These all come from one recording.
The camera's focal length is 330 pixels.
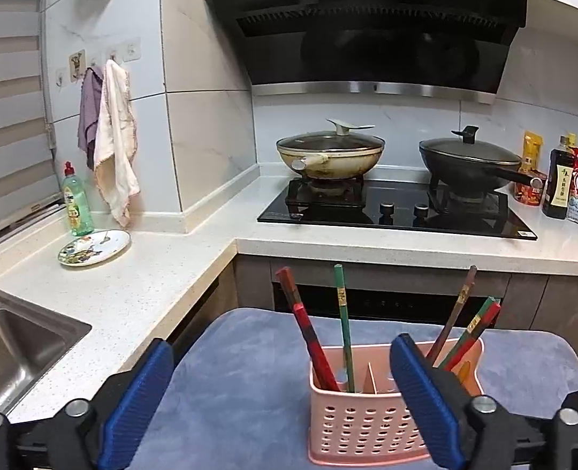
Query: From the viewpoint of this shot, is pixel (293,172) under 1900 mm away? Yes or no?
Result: Yes
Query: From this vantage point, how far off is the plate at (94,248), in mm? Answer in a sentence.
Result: It's about 745 mm away.
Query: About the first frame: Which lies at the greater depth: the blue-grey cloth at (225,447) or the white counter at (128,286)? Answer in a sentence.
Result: The more distant is the white counter.
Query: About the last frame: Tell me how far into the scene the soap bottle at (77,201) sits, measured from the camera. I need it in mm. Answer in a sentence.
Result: It's about 825 mm away.
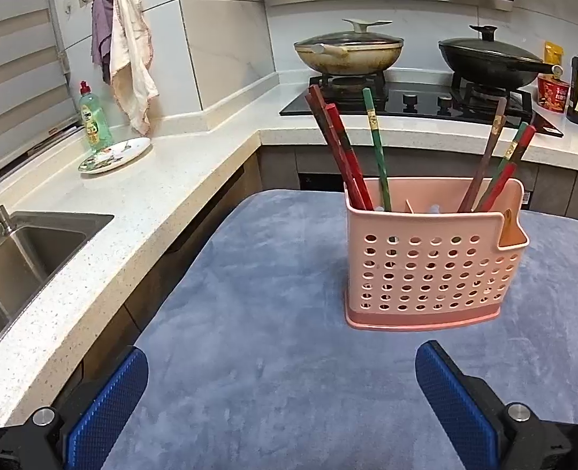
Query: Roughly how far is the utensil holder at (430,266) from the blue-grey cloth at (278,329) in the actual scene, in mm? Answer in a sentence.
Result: They're about 175 mm apart.
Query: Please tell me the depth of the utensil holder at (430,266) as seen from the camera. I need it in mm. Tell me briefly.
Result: Approximately 281 mm.
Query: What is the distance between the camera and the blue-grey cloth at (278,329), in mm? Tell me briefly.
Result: Approximately 352 mm.
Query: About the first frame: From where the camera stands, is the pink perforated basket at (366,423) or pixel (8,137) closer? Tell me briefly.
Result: the pink perforated basket at (366,423)
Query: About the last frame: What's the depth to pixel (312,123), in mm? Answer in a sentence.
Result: It's roughly 745 mm from the lens.
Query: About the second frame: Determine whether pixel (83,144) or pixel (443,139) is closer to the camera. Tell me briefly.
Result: Should be pixel (443,139).
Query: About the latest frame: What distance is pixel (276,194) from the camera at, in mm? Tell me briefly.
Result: Around 598 mm.
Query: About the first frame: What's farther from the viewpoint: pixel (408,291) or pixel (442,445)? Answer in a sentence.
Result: The farther one is pixel (408,291).
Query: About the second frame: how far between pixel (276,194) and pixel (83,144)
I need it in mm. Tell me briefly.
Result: Approximately 716 mm.
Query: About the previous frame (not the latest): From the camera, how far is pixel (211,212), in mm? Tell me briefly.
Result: 938 mm, roughly.
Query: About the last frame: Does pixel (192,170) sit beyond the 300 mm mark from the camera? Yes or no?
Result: Yes
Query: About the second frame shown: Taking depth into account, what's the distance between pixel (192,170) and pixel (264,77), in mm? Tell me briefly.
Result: About 697 mm apart.
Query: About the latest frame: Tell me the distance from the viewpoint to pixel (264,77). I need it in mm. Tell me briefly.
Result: Looks like 1120 mm.
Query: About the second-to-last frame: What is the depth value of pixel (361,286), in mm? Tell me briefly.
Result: 765 mm.
